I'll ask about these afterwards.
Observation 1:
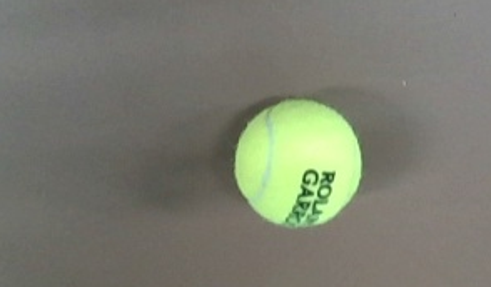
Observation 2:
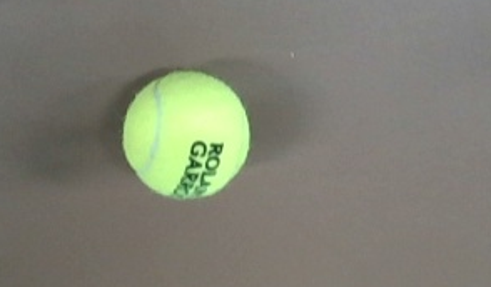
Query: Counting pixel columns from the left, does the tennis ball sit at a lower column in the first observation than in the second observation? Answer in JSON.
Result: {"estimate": "no"}
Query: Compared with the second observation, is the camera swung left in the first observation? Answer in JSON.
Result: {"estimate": "yes"}
